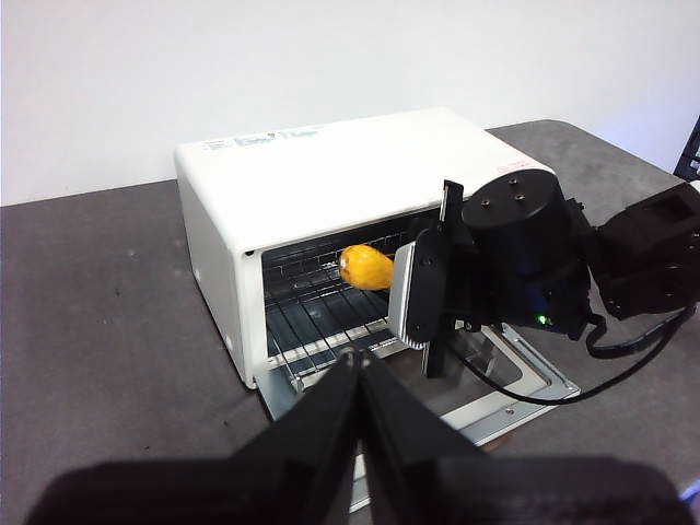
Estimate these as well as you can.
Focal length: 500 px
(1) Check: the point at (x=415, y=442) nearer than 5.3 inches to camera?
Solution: yes
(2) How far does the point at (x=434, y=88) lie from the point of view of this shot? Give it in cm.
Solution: 101.8
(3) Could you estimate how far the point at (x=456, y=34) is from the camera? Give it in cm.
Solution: 96.7
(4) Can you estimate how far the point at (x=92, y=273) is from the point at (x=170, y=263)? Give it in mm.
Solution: 97
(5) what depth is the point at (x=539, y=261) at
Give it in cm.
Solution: 30.4
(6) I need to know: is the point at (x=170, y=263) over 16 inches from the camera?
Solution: yes
